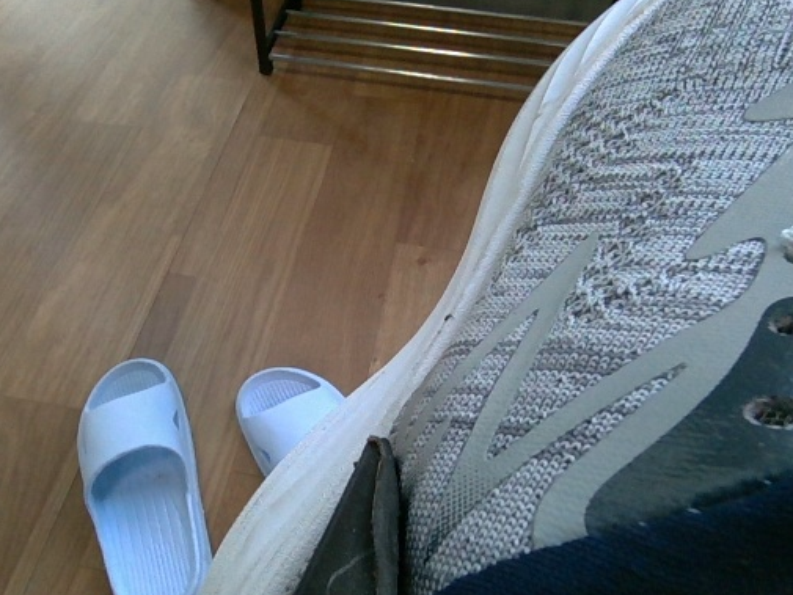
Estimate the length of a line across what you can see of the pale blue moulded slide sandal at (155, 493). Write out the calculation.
Physical size ≈ 9.8 cm
Edge pixels: (87, 505), (199, 486)
Size in the image = sqrt((199 - 87)^2 + (505 - 486)^2) = 114 px
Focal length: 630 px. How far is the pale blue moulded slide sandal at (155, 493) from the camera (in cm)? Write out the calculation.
Distance from the camera = focal length * physical size / size in the image = 630 * 9.8 / 114 = 54.2 cm
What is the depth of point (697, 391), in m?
0.07
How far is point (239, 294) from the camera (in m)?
0.69
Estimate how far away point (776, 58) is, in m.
0.11
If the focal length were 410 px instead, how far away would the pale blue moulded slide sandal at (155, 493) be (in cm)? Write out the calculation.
Distance from the camera = focal length * physical size / size in the image = 410 * 9.8 / 114 = 35.2 cm
